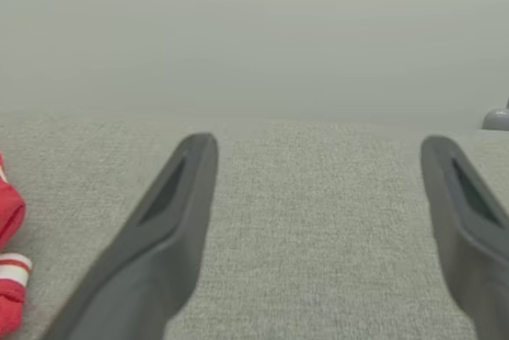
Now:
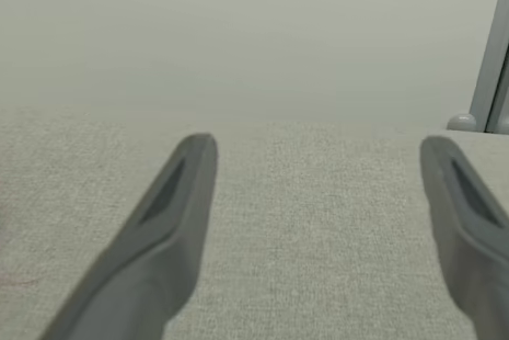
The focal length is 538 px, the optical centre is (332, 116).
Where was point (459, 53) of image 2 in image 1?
[496, 45]
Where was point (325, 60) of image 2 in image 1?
[357, 56]
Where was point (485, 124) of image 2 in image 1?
out of view
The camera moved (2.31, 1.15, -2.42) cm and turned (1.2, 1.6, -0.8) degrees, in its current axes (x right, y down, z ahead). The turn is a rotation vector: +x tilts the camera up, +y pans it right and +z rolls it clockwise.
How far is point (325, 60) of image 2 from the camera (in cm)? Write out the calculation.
Same point in image 1: (357, 56)
Lens distortion: small
Corrected for the turn = (357, 56) rotated by (-1.2, -1.6, 0.8) degrees = (343, 68)
Parallax in x = 343 - 325 = 18 px
Pixels from centre = 343 - 332 = 11 px
Depth = (focal length * move right - pixels from centre * move ahead) / parallax = (538 * 2.31 - 11 * (-2.42)) / 18 = (1242.78 - (-26.62)) / 18 = 1269.4 / 18 = 70.5 cm
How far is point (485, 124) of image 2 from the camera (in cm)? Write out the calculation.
Same point in image 1: out of view, so can't triangulate
Depth ≈ 76.6 cm
